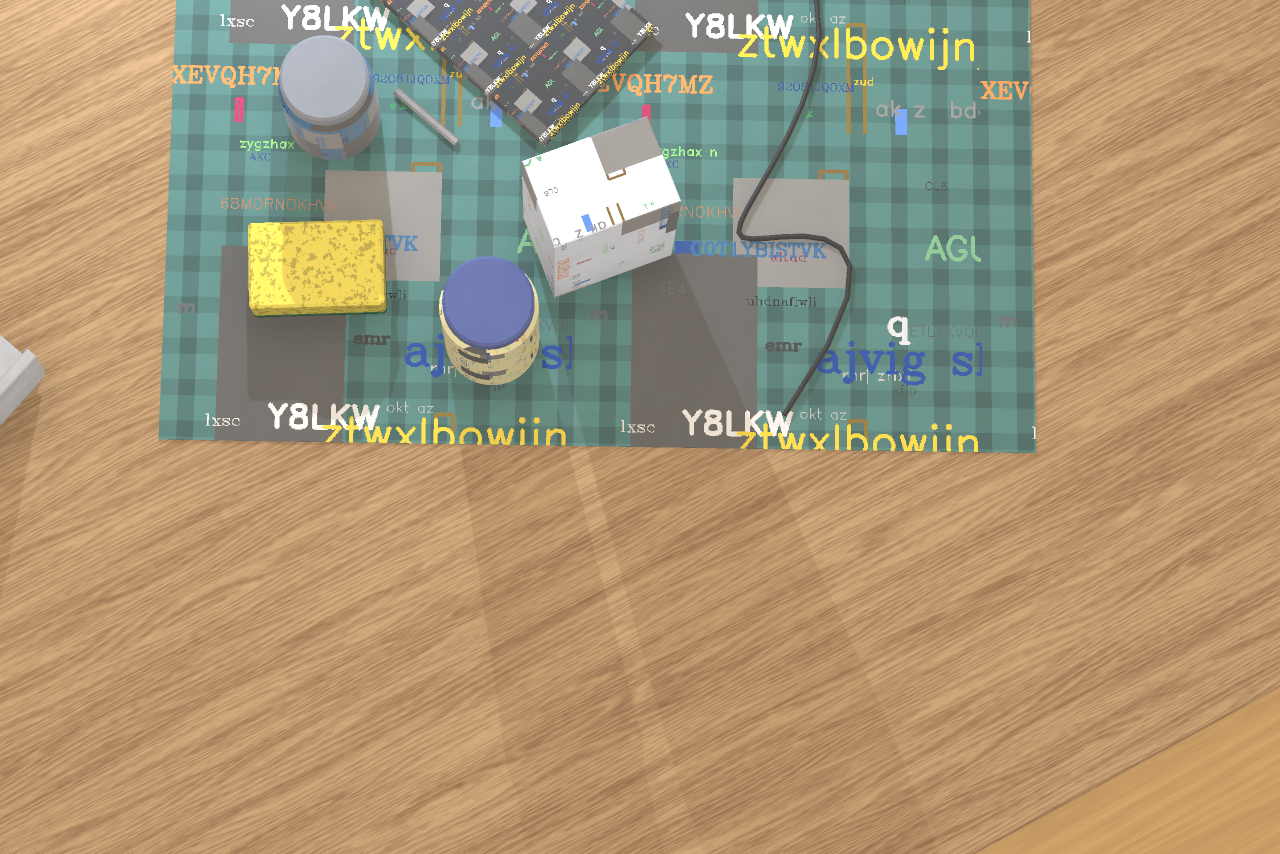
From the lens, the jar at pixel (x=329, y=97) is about 195 centimeters away.
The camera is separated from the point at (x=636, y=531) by 201 centimeters.
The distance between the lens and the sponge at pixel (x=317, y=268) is 200 centimeters.
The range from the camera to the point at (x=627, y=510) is 201 centimeters.
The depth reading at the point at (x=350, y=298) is 200 centimeters.
